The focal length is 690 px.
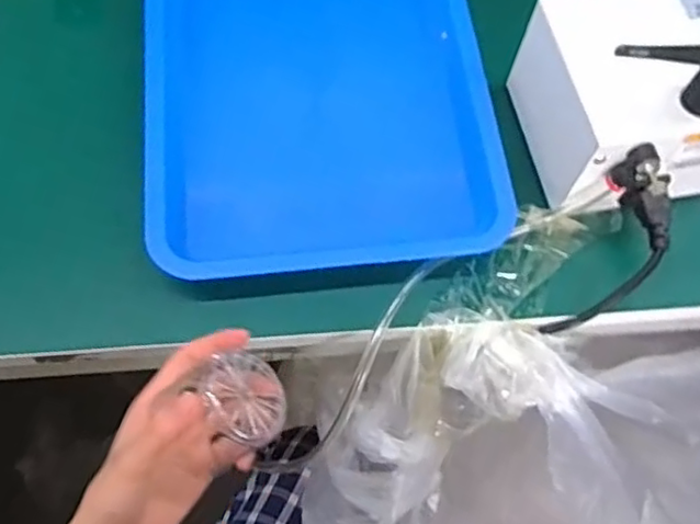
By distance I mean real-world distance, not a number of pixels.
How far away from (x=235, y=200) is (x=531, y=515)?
0.43 metres

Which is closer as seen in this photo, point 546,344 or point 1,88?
point 546,344

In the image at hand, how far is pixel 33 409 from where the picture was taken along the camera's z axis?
1051 mm

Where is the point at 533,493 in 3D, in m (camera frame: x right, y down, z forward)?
(0.183, 0.231, 0.686)

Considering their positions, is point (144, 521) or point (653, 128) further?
point (653, 128)

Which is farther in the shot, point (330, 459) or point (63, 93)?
point (63, 93)

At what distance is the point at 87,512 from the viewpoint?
1.246 feet

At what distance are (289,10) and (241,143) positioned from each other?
144 millimetres

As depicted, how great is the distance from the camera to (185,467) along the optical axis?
41.0 cm

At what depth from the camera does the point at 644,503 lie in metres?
0.58

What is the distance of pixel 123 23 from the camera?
2.103 feet

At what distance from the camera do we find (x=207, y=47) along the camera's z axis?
0.59 meters

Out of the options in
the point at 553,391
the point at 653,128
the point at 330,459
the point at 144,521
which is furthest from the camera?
the point at 330,459

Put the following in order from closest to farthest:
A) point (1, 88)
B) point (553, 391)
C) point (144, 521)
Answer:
point (144, 521) → point (553, 391) → point (1, 88)

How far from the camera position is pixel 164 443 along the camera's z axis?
358mm

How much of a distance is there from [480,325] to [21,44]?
475mm

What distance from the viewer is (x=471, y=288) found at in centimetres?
50.3

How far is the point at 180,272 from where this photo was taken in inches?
18.59

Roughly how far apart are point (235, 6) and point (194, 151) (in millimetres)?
154

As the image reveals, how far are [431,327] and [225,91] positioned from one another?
0.27 metres

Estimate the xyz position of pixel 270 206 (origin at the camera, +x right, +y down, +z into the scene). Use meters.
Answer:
(-0.065, -0.046, 0.566)

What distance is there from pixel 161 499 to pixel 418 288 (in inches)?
8.64

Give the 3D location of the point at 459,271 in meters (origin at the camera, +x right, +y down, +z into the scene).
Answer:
(0.081, 0.007, 0.508)
